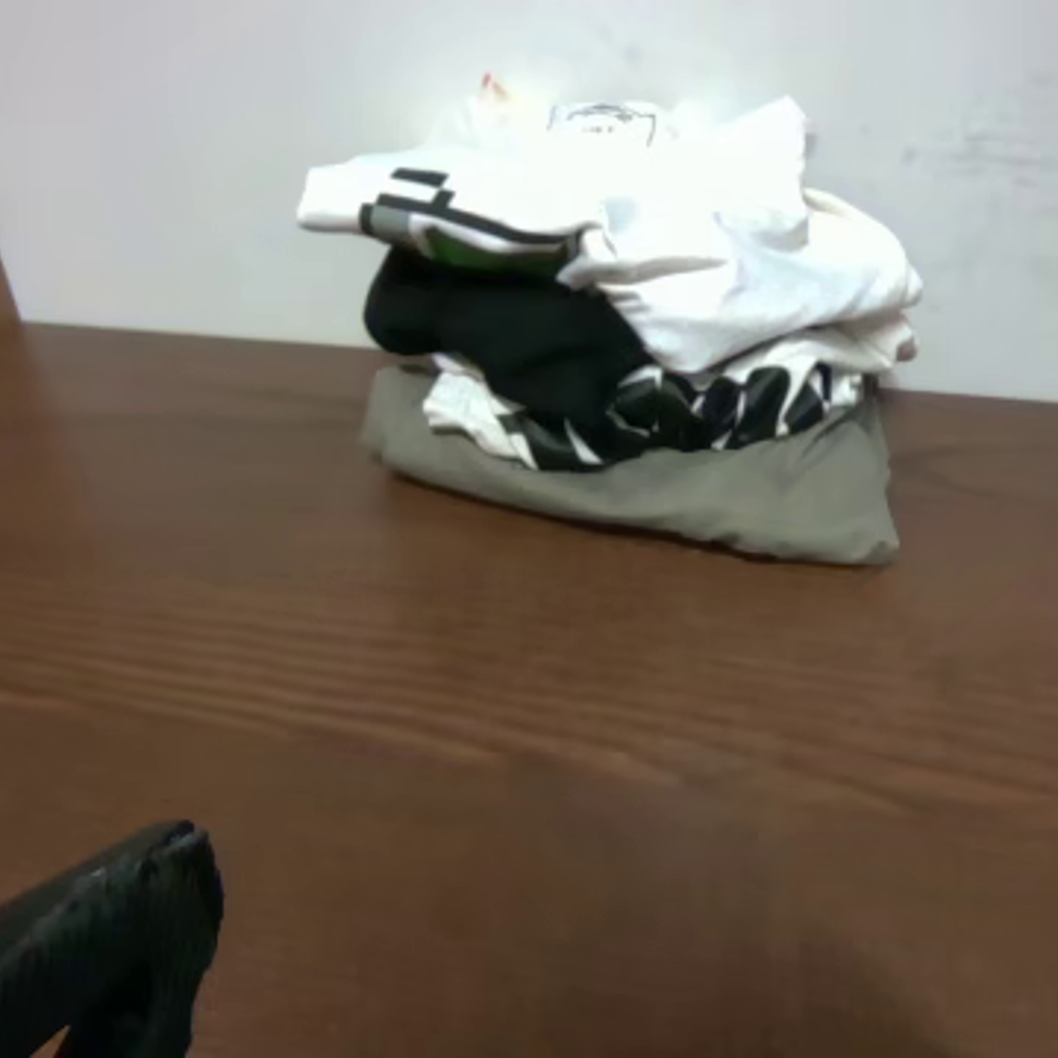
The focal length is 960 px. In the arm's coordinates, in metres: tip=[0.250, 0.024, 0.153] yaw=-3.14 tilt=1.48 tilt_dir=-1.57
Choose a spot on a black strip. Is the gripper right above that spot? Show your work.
Black strip: at (709, 412)
Going straight down, the gripper lands: below the picture
Gap right in the picture ≈ 0.021 m
Gap up in the picture ≈ 0.327 m
Picture right, in the arm's axes = (cos(yaw), sin(yaw)) = (cos(-3.14), sin(-3.14)) = (-1.000, -0.002)
Picture up, in the arm's axes = (-sin(yaw), cos(yaw)) = (0.002, -1.000)
Move = gap right × picture right + gap up × picture up = 0.021 × (-1.000, -0.002) + 0.327 × (0.002, -1.000) = (-0.020, -0.327) m
Goal = tip + move = (0.250, 0.024) + (-0.020, -0.327) = (0.230, -0.303) m
Length of the move = √((-0.020)² + (-0.327)²) = 0.328 m
Lined up (within 0.02 m)? 0.328 ≥ 0.02, so no
